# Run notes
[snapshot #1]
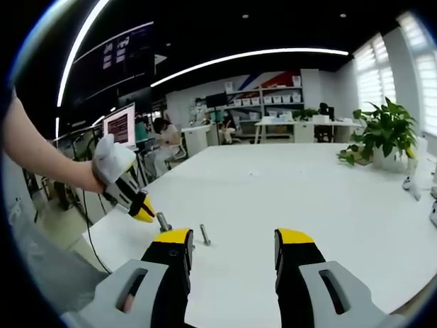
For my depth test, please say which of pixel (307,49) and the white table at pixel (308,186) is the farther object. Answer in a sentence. Pixel (307,49) is more distant.
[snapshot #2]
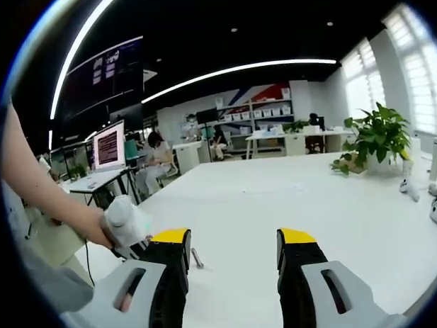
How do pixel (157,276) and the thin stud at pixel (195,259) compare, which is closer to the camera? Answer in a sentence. I'd say pixel (157,276).
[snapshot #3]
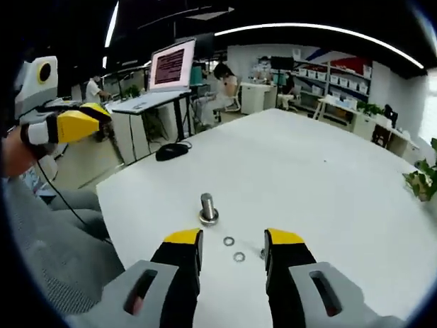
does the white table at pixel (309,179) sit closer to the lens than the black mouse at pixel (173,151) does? yes
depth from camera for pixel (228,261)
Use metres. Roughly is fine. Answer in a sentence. That's 0.2 metres.
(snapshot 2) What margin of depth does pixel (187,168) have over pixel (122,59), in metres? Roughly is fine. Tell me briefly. Around 3.4 metres, I think.
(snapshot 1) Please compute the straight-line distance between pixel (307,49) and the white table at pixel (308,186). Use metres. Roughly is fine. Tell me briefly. About 4.1 metres, straight-line.
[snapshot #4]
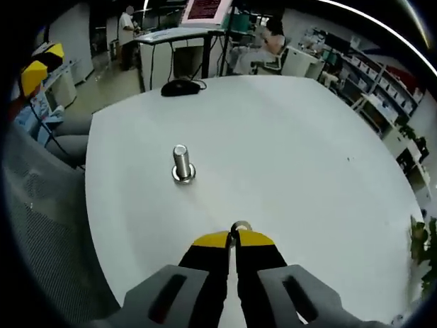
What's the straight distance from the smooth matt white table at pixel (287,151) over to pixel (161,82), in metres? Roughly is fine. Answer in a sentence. It's about 2.1 metres.
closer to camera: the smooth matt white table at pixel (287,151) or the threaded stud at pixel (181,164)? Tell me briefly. Closer: the threaded stud
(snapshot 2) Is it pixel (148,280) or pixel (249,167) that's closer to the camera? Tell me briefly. Pixel (148,280).
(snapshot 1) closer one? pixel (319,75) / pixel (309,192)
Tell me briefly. Going with pixel (309,192).
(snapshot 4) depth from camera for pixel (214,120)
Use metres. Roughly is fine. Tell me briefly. Roughly 0.3 metres.
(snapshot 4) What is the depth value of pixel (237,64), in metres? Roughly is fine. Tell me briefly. Close to 2.0 metres.
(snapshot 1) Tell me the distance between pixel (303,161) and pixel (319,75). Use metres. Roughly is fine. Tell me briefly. Just about 5.5 metres.
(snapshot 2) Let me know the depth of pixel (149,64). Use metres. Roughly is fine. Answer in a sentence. That's 2.8 metres.
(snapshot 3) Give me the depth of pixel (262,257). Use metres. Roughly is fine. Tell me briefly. Approximately 0.2 metres.
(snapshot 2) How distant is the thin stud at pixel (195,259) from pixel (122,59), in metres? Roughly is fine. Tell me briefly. ~0.9 metres
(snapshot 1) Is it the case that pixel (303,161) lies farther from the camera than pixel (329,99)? no
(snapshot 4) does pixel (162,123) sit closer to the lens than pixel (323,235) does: no
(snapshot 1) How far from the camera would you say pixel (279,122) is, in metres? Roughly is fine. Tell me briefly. Around 3.1 metres.
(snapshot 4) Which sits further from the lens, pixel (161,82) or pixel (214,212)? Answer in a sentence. Pixel (161,82) is deeper.
